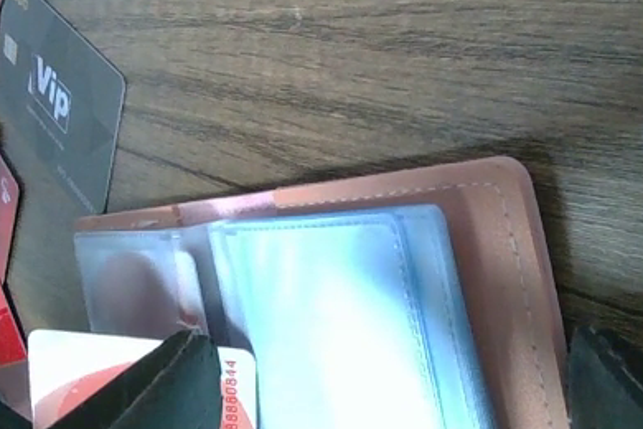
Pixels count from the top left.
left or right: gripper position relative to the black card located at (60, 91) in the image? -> Right
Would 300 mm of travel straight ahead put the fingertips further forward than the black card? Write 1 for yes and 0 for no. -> 1
